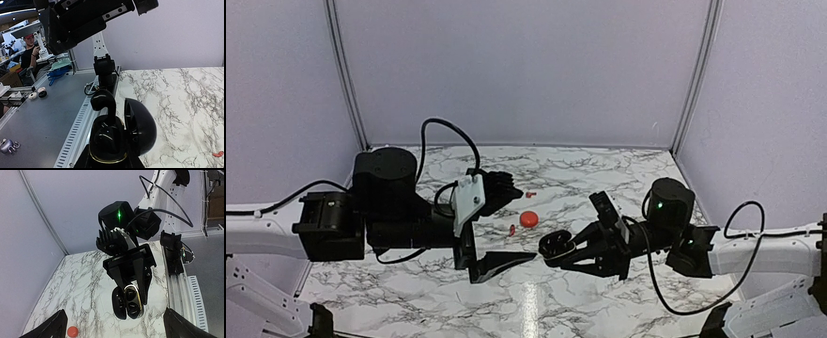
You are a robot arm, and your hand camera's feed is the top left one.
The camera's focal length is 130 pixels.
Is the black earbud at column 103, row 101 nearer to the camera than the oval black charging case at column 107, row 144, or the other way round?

the oval black charging case

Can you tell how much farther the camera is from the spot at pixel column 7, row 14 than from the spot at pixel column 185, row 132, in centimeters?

278.3cm

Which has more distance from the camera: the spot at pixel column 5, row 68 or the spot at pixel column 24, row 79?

the spot at pixel column 24, row 79

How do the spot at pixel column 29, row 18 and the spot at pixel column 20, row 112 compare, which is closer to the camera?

the spot at pixel column 20, row 112

